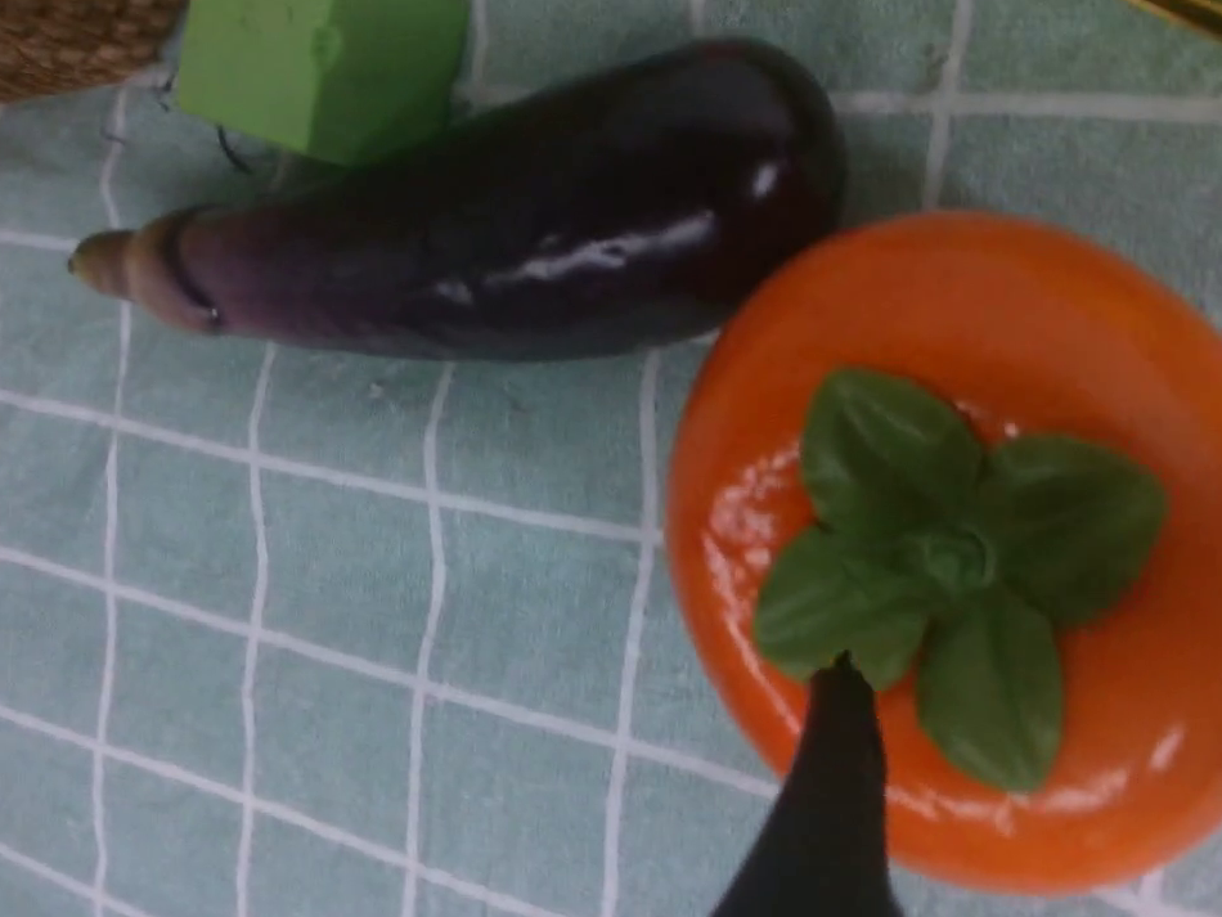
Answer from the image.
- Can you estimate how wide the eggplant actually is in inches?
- 1.5 inches.
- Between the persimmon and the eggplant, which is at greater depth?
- The eggplant.
